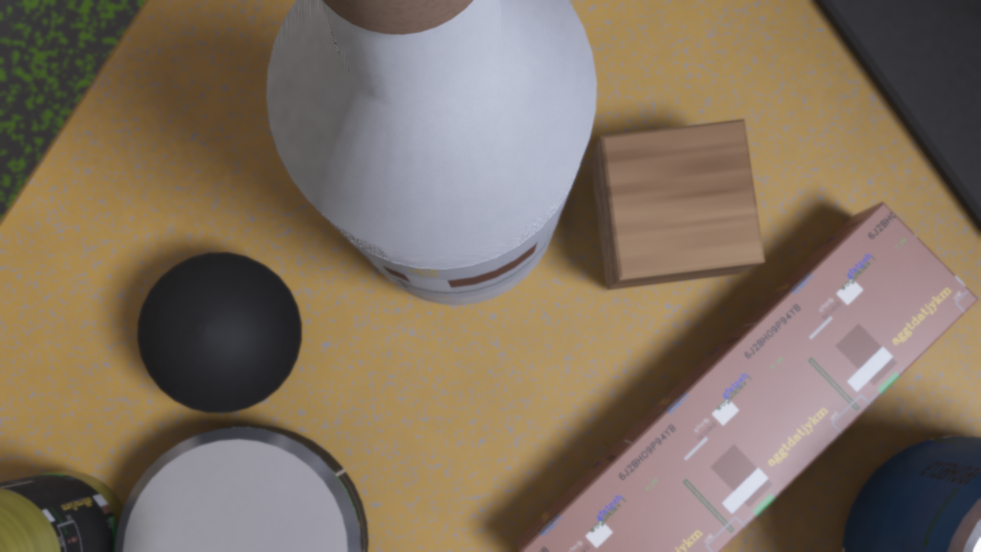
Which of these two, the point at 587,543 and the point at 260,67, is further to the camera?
the point at 260,67

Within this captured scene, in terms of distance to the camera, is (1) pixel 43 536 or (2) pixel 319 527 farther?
(2) pixel 319 527

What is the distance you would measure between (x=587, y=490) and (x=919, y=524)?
0.107m

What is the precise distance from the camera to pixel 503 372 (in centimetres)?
46.7

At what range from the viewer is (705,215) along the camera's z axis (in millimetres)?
421

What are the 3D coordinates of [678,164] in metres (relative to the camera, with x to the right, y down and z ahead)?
(0.064, -0.038, 0.423)

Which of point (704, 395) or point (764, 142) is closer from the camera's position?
point (704, 395)

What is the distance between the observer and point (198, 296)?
0.415 meters

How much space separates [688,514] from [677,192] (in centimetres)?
11.0

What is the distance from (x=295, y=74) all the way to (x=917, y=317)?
25.9 cm

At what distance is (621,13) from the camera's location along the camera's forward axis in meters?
0.478

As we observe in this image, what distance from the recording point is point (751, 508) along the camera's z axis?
0.425 m

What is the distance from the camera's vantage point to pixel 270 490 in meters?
0.428

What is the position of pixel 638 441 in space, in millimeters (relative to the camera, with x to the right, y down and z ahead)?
(51, 57, 428)

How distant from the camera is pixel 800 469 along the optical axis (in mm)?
426

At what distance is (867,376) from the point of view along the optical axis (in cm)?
42.9

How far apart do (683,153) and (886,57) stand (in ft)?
0.332

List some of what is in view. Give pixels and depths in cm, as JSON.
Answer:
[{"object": "ball", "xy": [219, 332], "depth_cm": 41.2}]
